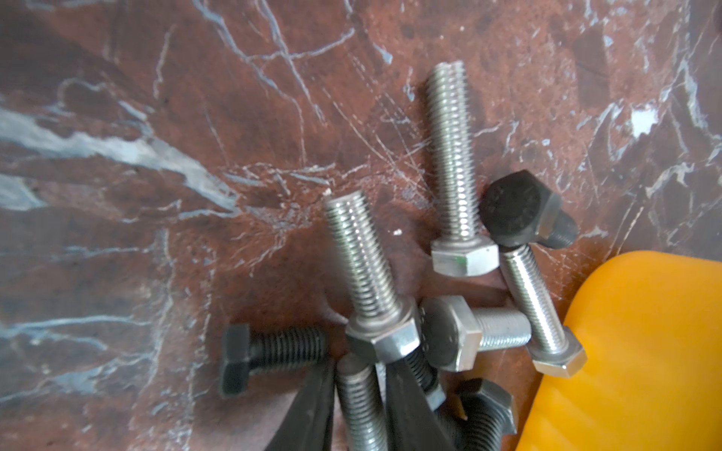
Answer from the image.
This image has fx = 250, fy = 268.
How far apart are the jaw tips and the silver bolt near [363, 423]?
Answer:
1.6 centimetres
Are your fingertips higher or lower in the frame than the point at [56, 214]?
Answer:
lower
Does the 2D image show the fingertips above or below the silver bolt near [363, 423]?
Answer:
above
